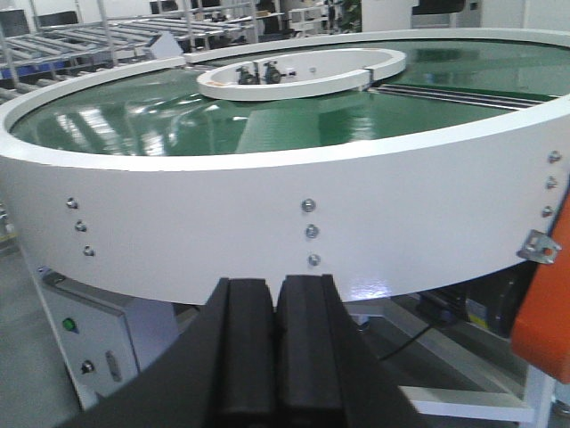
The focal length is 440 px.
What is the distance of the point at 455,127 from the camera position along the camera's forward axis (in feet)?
2.08

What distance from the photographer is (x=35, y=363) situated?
1448 mm

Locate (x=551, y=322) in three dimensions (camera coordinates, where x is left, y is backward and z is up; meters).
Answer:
(-0.412, -0.668, -0.196)

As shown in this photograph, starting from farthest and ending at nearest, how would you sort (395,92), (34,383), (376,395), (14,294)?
(14,294)
(34,383)
(395,92)
(376,395)

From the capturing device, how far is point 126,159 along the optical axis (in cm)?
65.5

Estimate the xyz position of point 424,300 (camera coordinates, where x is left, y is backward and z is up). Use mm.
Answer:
(-306, -923, -224)

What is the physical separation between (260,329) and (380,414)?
37 millimetres

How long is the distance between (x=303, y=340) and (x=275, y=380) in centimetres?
1.1

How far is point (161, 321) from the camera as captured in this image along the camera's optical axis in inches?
40.32

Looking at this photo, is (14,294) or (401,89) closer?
(401,89)

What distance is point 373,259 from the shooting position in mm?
628

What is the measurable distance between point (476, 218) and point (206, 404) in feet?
2.08

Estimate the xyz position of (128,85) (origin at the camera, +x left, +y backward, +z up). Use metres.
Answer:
(0.537, -1.594, 0.387)

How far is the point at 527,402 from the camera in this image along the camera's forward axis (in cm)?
93.5

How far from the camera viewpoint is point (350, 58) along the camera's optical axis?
5.037 ft

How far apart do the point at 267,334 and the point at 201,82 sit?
3.936ft

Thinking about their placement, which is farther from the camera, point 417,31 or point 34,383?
point 417,31

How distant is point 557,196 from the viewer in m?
0.69

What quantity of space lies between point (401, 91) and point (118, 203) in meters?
0.72

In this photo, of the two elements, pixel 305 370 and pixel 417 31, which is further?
pixel 417 31

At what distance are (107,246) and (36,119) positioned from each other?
676mm

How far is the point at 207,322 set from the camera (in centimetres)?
10.3

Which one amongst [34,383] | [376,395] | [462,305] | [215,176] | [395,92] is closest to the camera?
[376,395]
